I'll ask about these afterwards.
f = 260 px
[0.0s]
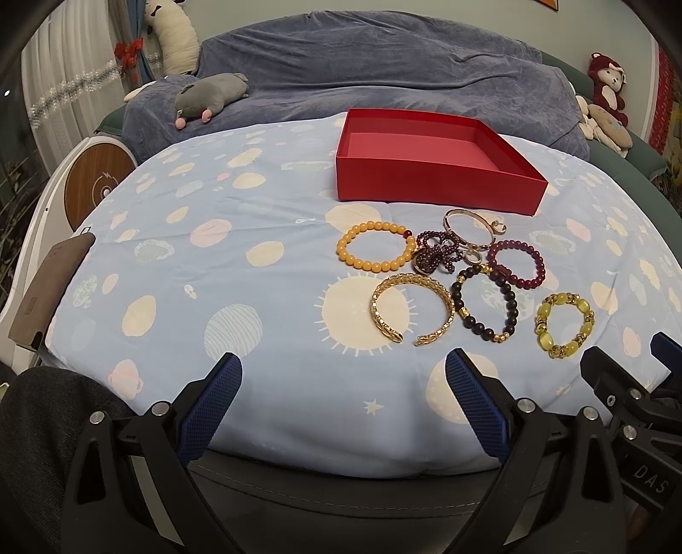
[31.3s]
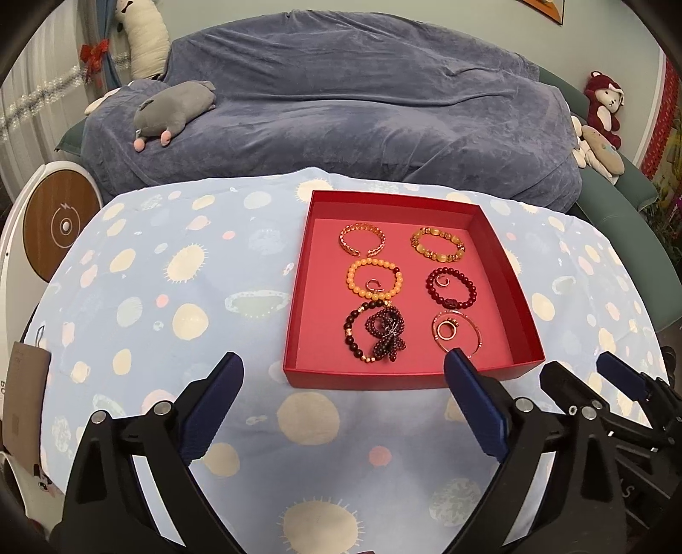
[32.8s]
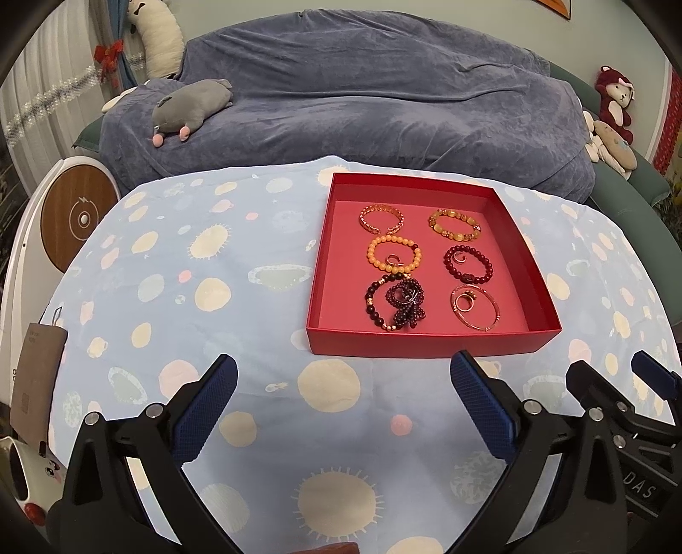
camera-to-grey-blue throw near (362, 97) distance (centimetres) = 94.4
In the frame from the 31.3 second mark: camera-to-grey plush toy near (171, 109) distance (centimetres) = 69.0
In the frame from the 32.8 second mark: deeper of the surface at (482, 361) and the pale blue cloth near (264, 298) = pale blue cloth near (264, 298)
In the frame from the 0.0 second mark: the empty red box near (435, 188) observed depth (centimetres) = 25.0
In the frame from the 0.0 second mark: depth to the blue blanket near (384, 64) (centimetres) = 98.8
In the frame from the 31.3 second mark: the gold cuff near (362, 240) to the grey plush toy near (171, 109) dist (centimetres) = 96.5
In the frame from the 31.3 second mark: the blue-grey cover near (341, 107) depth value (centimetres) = 86.8
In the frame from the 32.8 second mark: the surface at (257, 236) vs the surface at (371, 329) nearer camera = surface at (371, 329)
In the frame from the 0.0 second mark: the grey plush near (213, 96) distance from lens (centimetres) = 83.7
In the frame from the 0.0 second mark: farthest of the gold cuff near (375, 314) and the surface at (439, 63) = surface at (439, 63)
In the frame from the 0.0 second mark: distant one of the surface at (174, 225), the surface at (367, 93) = surface at (367, 93)
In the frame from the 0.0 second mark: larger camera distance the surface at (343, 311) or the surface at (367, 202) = surface at (367, 202)
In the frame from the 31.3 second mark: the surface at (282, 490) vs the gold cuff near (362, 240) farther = gold cuff near (362, 240)
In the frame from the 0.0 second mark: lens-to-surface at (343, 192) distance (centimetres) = 26.6
